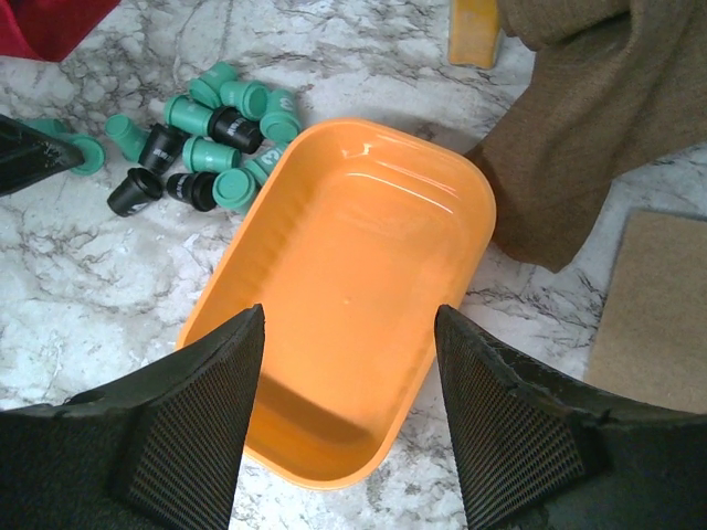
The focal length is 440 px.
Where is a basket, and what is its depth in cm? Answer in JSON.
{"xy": [365, 221], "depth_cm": 36.7}
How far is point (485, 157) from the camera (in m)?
0.322
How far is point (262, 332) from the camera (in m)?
0.146
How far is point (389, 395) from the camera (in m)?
0.330
